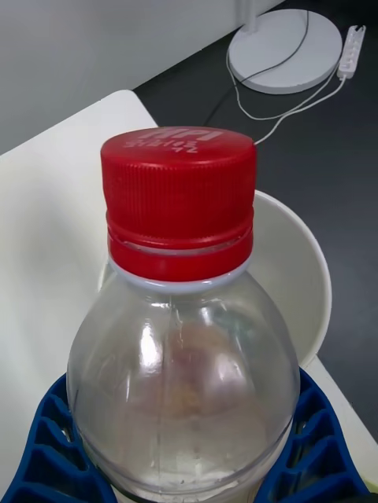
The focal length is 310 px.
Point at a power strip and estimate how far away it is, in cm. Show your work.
Pixel: (352, 48)
Endpoints: (343, 50), (359, 54)
Size in the image = √((359 - 343)² + (54 - 50)²) = 16 px
Physical size ≈ 8.0 cm
Distance = focal length × physical size / size in the image = 310 × 8.0 / 16 = 155.0 cm
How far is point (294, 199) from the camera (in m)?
1.34
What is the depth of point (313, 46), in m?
1.59
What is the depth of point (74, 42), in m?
1.38
